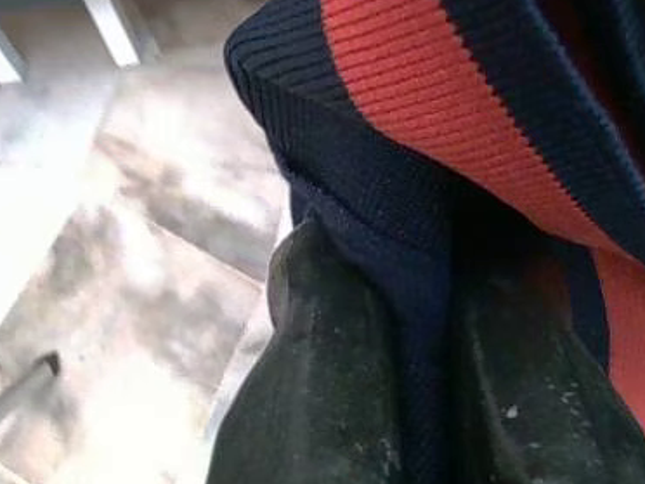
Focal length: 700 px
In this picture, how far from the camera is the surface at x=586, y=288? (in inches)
about 3.2 in
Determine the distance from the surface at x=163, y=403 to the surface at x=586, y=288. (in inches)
about 30.3 in
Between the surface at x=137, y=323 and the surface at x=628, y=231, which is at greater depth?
the surface at x=137, y=323
